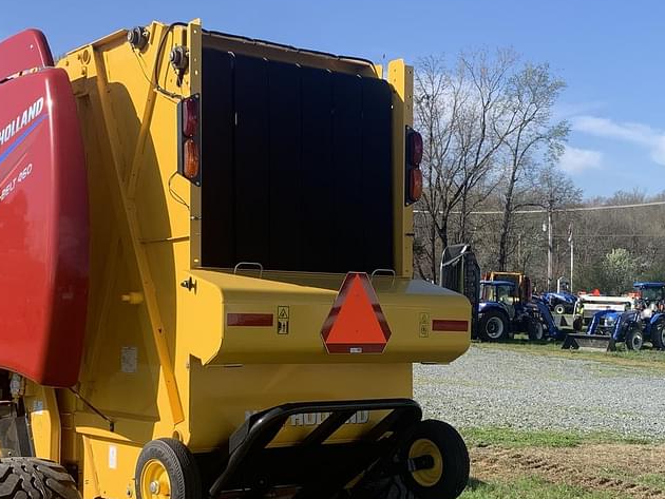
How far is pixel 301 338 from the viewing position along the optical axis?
365 centimetres

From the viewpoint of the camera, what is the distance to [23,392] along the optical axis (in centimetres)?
445

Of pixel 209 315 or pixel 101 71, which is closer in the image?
pixel 209 315

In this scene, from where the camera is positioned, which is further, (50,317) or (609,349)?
(609,349)

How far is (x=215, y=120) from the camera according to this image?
3884 millimetres

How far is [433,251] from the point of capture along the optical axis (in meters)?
36.1

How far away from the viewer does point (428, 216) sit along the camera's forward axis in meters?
39.1

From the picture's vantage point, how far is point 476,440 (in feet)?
31.3

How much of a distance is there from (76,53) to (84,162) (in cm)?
85

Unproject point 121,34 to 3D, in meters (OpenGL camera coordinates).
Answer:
(-0.95, 0.97, -4.04)

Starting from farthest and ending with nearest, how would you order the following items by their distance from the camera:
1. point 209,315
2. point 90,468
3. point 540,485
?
point 540,485, point 90,468, point 209,315

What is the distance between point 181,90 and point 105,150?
1.92 feet

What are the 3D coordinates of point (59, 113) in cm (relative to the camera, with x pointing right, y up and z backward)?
(-118, 59, -382)

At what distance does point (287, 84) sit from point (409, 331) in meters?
1.26

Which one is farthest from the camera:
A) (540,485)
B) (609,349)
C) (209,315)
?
(609,349)

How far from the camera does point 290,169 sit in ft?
13.7

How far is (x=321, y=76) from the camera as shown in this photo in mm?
4348

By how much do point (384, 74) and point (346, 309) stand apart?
143 cm

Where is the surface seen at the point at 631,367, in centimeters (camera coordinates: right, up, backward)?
(660, -264, -2048)

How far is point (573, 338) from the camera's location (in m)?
26.6

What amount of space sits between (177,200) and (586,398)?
454 inches

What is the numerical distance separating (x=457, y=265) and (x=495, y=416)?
256 inches

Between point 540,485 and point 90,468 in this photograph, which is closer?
point 90,468
